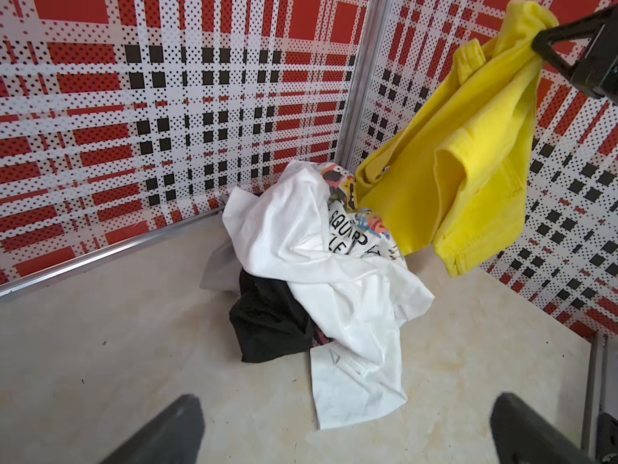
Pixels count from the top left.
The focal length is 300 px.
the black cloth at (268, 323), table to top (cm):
11.5
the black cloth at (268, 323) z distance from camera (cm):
37.2
